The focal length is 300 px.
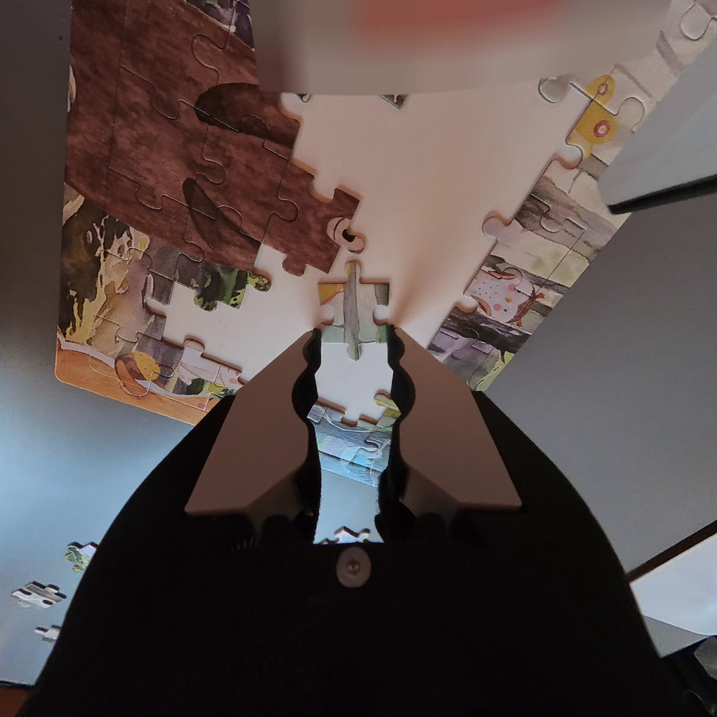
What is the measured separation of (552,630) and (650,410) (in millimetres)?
199

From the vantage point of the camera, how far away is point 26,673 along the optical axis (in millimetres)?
341

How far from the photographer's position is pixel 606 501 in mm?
216

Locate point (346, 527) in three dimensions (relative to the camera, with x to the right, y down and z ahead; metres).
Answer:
(-0.009, 0.128, 0.227)

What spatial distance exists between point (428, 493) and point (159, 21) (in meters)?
0.17

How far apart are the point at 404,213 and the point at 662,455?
0.23m

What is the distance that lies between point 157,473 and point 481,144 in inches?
6.06

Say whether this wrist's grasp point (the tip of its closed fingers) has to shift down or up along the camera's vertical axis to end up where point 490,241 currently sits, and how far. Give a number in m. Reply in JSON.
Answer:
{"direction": "up", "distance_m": 0.040}

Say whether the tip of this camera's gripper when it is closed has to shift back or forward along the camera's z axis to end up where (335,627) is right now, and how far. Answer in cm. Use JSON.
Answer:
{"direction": "back", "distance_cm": 10.9}

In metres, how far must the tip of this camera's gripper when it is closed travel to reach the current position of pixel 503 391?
0.09

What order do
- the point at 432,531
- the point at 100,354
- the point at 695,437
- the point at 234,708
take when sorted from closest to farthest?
the point at 234,708 < the point at 432,531 < the point at 100,354 < the point at 695,437

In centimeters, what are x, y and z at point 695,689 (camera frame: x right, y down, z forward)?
(119.7, 117.4, 106.7)

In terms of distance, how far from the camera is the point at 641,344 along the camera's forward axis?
0.523ft

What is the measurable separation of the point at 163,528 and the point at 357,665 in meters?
0.04

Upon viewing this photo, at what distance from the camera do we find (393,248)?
0.447 ft

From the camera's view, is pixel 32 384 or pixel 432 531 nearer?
pixel 432 531

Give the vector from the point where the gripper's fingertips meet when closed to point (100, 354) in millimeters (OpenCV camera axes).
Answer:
(-134, 11, 4)

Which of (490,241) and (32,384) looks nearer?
(490,241)

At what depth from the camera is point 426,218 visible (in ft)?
0.43

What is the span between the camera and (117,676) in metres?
0.04

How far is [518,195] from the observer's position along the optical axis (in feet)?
0.42

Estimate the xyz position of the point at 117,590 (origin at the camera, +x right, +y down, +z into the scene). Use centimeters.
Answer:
(-4.1, 3.9, 5.1)

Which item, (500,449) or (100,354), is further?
(100,354)

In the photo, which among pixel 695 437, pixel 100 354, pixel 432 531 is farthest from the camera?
pixel 695 437

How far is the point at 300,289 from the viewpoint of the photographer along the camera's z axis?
14.4cm

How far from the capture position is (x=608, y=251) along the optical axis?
137 mm
